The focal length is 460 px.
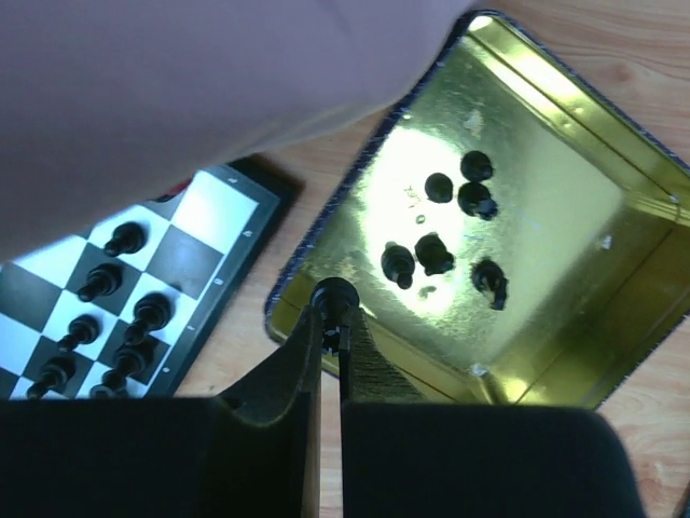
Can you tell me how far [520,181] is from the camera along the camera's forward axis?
246 millimetres

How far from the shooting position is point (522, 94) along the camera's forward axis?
0.231 meters

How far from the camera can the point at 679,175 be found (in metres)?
0.208

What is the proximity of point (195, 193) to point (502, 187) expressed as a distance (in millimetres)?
160

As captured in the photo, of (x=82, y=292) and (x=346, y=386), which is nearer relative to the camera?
(x=346, y=386)

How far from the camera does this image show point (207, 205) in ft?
0.773

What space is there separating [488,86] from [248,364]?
0.676ft

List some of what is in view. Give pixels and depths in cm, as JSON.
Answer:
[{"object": "board", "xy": [216, 216], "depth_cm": 23.7}]

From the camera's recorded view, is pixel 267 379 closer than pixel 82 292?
Yes

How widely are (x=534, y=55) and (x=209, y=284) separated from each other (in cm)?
19.0

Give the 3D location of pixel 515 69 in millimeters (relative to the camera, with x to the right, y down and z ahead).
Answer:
(85, -94, 226)

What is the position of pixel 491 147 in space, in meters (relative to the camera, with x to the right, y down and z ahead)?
(0.076, -0.058, 0.239)

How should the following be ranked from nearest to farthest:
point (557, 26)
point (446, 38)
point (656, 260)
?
point (446, 38) < point (557, 26) < point (656, 260)

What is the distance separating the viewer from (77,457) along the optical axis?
31mm

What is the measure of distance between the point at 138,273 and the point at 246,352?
7.7 cm

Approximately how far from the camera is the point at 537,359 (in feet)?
0.917

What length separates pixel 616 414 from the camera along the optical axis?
0.978 ft

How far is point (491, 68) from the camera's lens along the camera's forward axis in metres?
0.227
